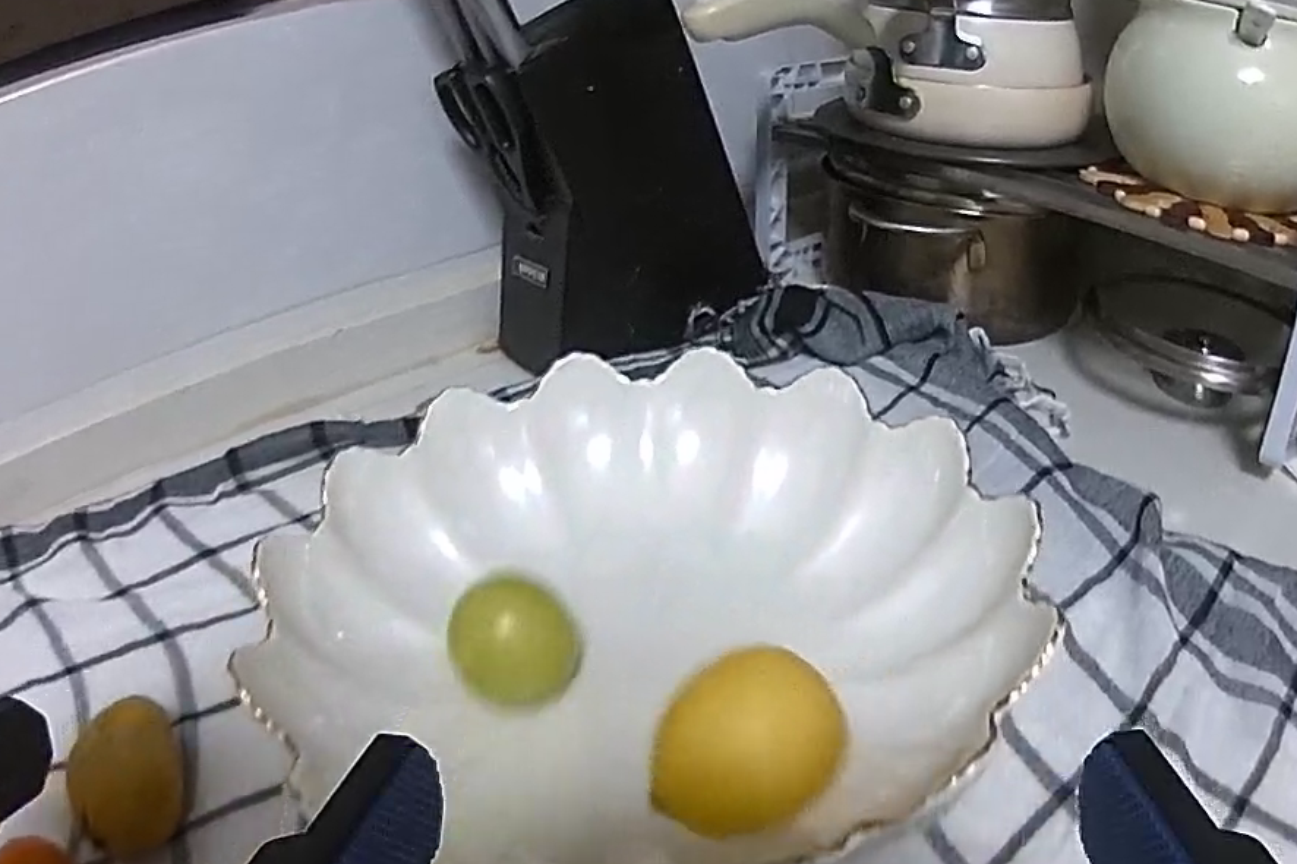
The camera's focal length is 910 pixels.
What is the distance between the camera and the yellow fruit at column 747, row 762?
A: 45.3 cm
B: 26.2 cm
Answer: B
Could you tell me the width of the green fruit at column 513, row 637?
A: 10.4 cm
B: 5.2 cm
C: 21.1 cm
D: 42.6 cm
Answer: B
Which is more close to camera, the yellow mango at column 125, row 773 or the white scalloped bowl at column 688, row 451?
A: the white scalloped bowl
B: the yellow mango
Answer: B
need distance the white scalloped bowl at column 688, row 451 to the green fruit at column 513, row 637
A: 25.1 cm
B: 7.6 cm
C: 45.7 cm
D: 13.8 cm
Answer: D
